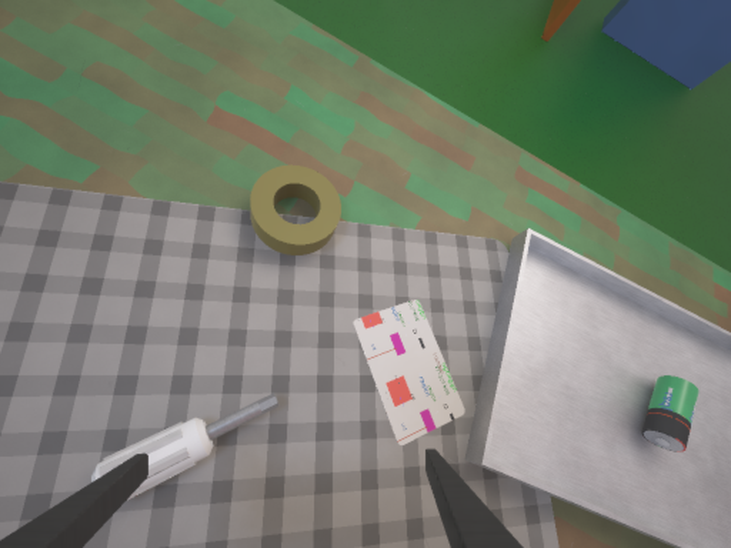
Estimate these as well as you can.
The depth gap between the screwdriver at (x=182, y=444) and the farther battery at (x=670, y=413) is 87 millimeters.
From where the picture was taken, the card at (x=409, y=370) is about 248 millimeters away.
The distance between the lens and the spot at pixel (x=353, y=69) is 331 millimeters.
